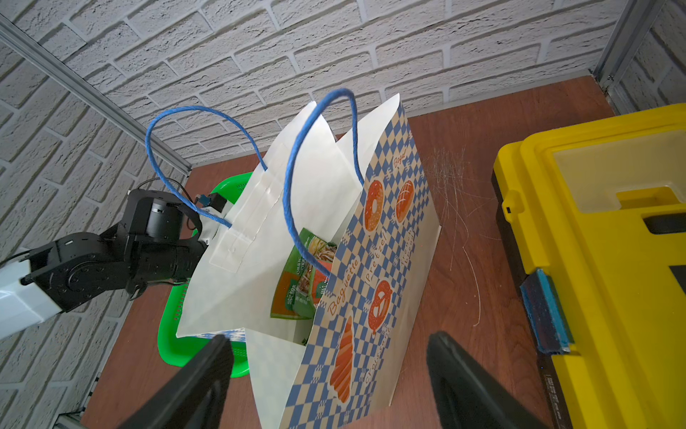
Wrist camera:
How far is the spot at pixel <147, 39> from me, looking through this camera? Approximately 548 mm.
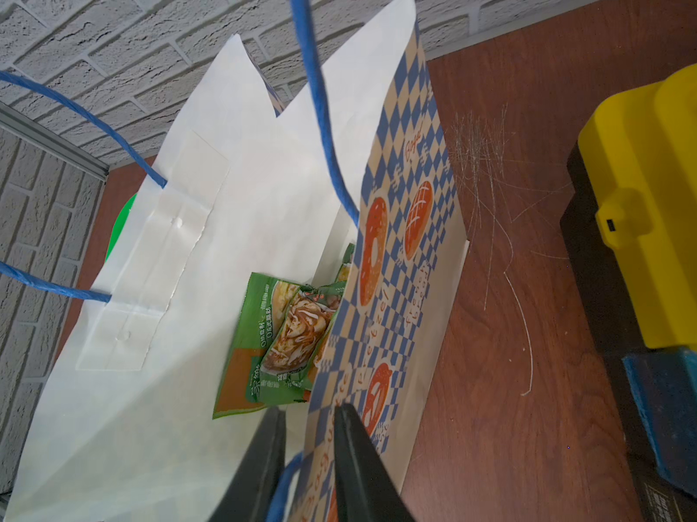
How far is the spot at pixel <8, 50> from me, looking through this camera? Approximately 436 mm.
